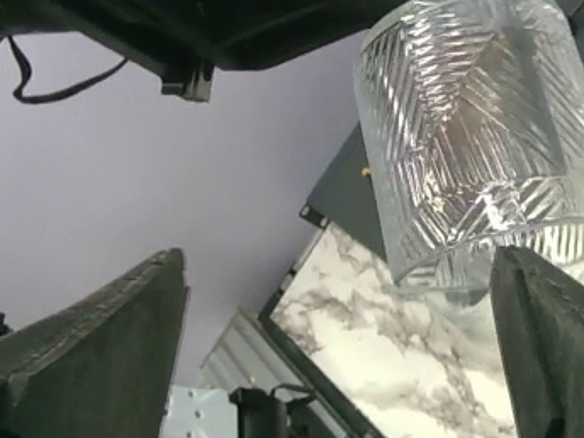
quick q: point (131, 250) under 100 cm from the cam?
yes
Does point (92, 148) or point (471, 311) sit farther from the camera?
point (92, 148)
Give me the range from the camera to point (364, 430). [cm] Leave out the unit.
65.3
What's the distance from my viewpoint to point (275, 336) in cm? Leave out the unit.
82.5
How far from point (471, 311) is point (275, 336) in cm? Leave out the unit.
28.6
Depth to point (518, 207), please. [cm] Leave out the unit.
15.2
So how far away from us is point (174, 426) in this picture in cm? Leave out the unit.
52.3
